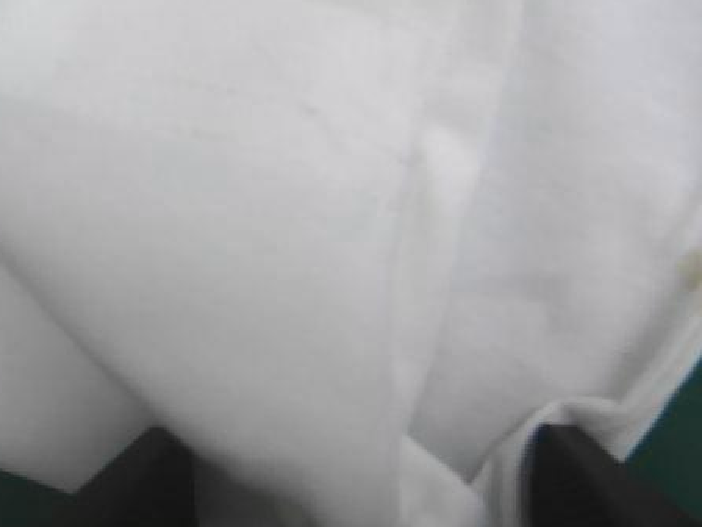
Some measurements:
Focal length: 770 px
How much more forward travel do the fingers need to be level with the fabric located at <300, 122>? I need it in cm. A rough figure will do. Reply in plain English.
Along where the gripper points, the separation between its tips and the fabric located at <300, 122> is 1 centimetre.
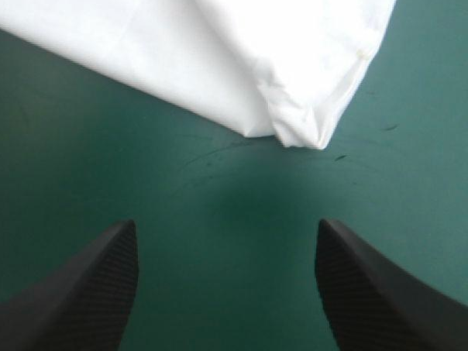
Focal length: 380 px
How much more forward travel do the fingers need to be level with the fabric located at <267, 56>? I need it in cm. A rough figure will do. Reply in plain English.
Along where the gripper points, the separation between its tips and the fabric located at <267, 56> is 13 centimetres.
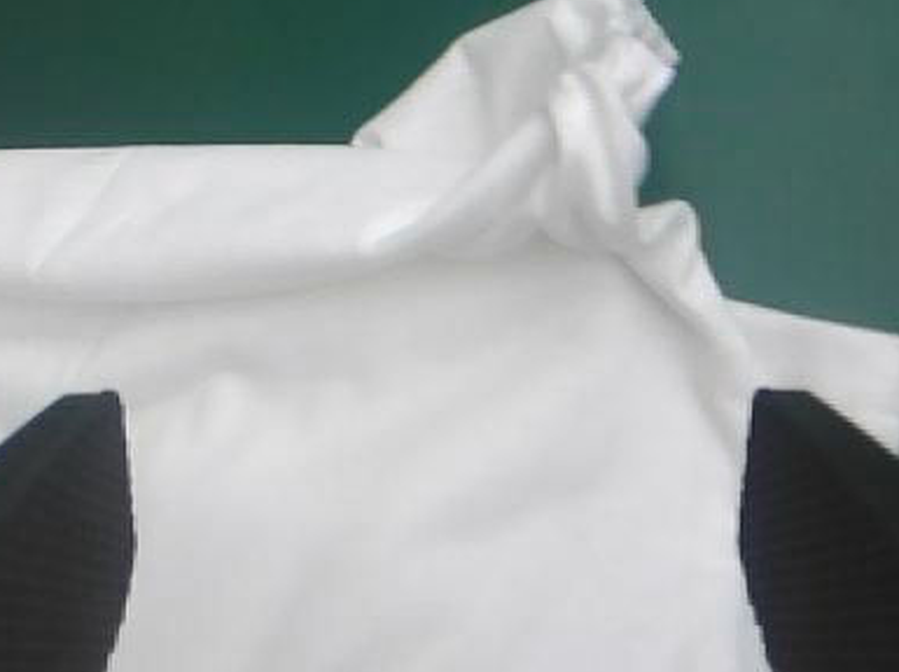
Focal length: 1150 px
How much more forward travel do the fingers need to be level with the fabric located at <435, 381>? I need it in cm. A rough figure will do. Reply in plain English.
Along where the gripper points, the separation between its tips and the fabric located at <435, 381> is 11 centimetres.
